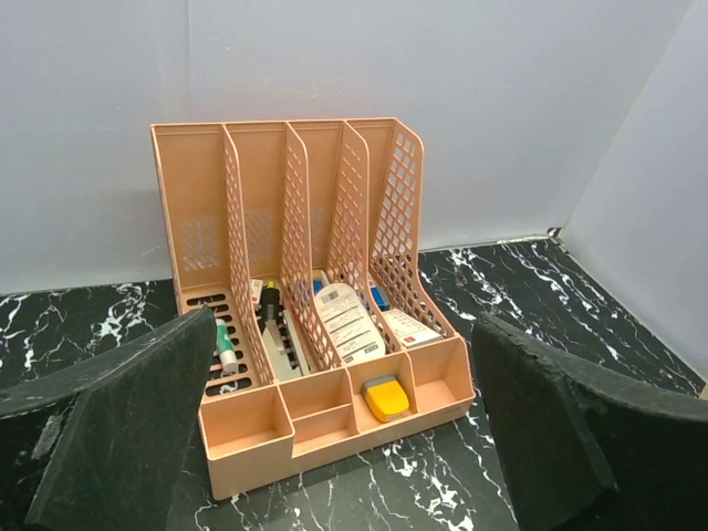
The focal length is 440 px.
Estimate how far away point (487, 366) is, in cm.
13.3
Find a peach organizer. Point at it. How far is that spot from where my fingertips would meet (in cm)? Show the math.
Where the fingertips would meet: pixel (340, 323), depth ≈ 14.9 cm
Peach organizer: pixel (277, 201), depth ≈ 61.3 cm
Ahead = object depth - fingertip depth = 61.3 - 14.9 = 46.4 cm
Right of the fingertips ≈ -9.5 cm
Down from the fingertips ≈ -11.3 cm
Straight-line distance = sqrt(ahead^2 + right^2 + down^2) = sqrt(46.4^2 + (-9.5)^2 + (-11.3)^2) = 48.7 cm
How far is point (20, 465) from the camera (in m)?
0.062
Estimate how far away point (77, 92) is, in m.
0.521
